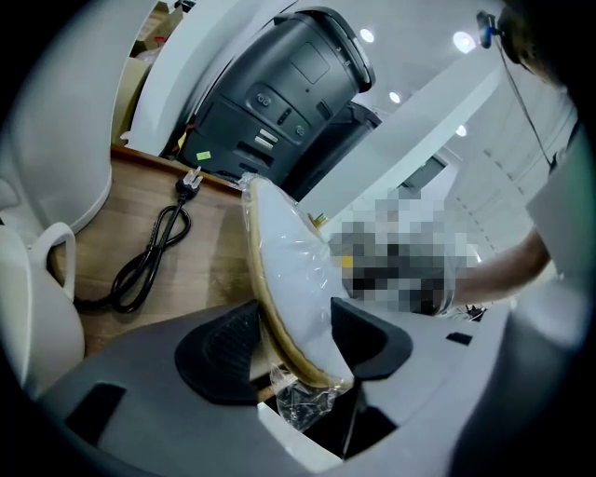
<question>How far is the point at [316, 164] from me, looking through this camera (meters)? Return JSON.</question>
<answer>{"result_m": 0.953}</answer>
<question>What depth would a depth sensor at the camera report for the point at [277, 336] (meters)? Return JSON.</question>
<answer>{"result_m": 0.080}</answer>
<question>Taking the point at [244, 347] as the closer one, how much farther is the point at [353, 174] (meters)? Return JSON.</question>
<answer>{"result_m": 0.570}</answer>
<question>Based on this photo, what's the distance between the point at [232, 170] and the point at [315, 201] (meters)? Return JSON.</question>
<answer>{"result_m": 0.463}</answer>
<question>how far away is the point at [232, 170] from the camera in this shot
Measure in meters. Return JSON.</question>
<answer>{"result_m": 0.608}</answer>
